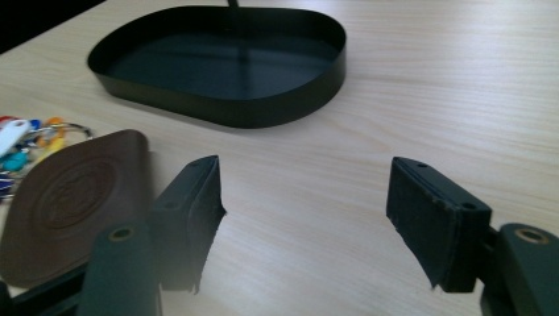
Answer this for the image: point [202, 116] closer to the camera than point [493, 140]? Yes or no?
no

depth of point [205, 45]
A rough figure will do.
~0.35 metres

How much distance separates the camera from point [481, 28]? A rough figure will do.
~0.27 metres

So is point [516, 232] further from the camera than 0.1 metres, would you say? Yes or no?
no

